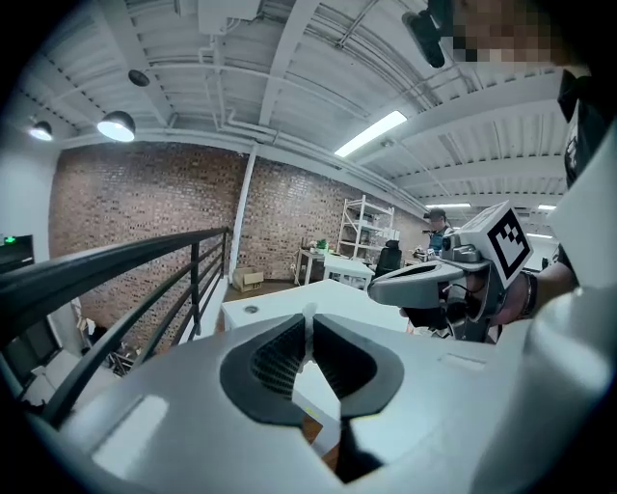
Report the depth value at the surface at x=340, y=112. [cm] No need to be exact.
Somewhere near 169 cm.
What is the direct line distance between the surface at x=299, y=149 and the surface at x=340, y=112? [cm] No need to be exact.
Approximately 91 cm.
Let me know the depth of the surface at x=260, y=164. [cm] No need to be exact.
The depth is 240 cm.
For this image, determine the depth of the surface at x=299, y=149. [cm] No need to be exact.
Depth: 228 cm.
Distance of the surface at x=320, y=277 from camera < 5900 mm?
yes
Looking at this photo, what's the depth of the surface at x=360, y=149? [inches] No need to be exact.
About 97 in from the camera.
